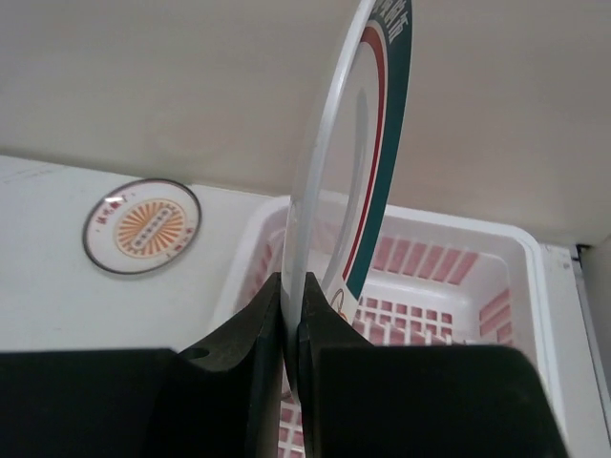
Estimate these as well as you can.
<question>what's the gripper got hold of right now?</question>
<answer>a plate, held on its edge</answer>
<question>Next, the distance between the point at x=555, y=189 and the dark-rimmed white plate seen at x=354, y=153. Report lengths in cm.</question>
<answer>44.3 cm</answer>
<question>Give me the difference in range between the point at x=187, y=268 and the dark-rimmed white plate seen at x=354, y=153, the first being farther. Report lengths in cm.</question>
<answer>36.8 cm</answer>
<question>How much is the distance from the point at x=546, y=223 to the point at x=33, y=160, in cm?</question>
<answer>86.0 cm</answer>
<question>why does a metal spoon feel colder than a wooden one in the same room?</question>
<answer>metal conducts heat away from your hand faster than wood does.</answer>
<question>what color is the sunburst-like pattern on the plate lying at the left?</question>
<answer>it's orange.</answer>
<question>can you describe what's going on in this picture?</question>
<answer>a dark gripper is holding a plate upright in front of a white plastic basket with slots in it. another plate with a patterned centre lies on the pale surface to the left. there's a plain, light-coloured wall behind everything.</answer>
